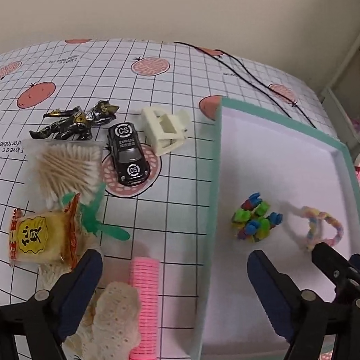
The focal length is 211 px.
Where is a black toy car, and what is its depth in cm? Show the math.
Pixel: (128, 154)
Opposite edges: (112, 158), (142, 149)
Size in the image = sqrt((142 - 112)^2 + (158 - 149)^2) = 31 px
Physical size ≈ 3.0 cm
Depth = focal length * physical size / size in the image = 211 * 3.0 / 31 = 20.4 cm
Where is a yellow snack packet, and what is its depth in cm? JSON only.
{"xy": [41, 238], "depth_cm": 12.3}
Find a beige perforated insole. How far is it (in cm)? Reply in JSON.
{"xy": [109, 334], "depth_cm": 9.1}
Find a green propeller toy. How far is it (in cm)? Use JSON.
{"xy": [96, 224], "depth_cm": 16.5}
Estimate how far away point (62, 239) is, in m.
0.121
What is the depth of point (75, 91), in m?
0.258
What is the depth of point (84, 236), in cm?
14.5
